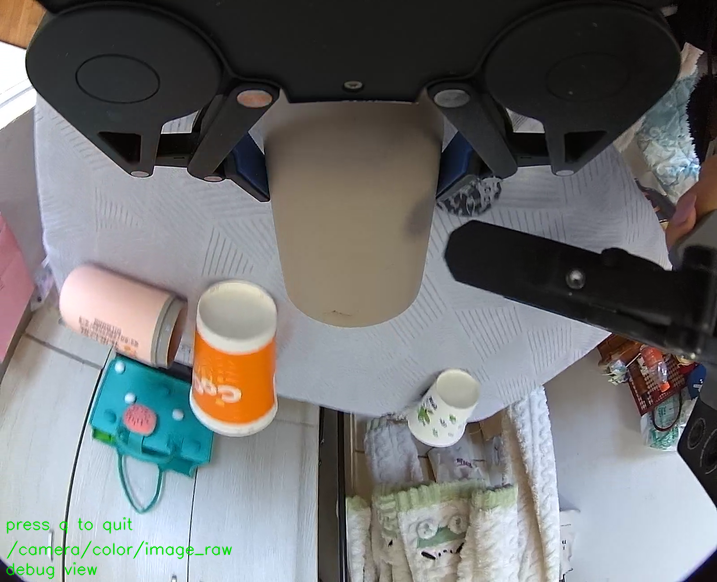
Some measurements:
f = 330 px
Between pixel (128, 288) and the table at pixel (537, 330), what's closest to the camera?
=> pixel (128, 288)
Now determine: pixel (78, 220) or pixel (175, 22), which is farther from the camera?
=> pixel (78, 220)
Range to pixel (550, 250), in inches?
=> 3.0 inches
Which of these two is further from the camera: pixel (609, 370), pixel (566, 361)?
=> pixel (609, 370)
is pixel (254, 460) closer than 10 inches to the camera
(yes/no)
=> no
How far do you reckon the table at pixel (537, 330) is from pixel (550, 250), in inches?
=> 10.8 inches
